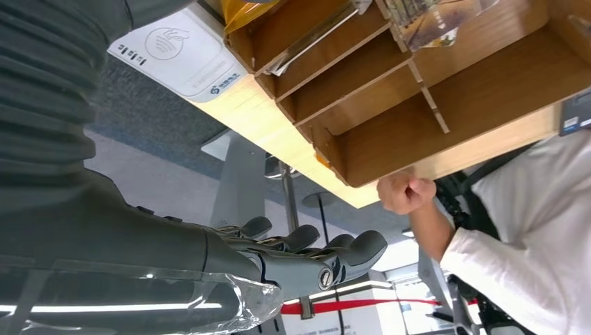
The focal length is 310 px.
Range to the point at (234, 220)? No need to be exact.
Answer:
about 135 cm
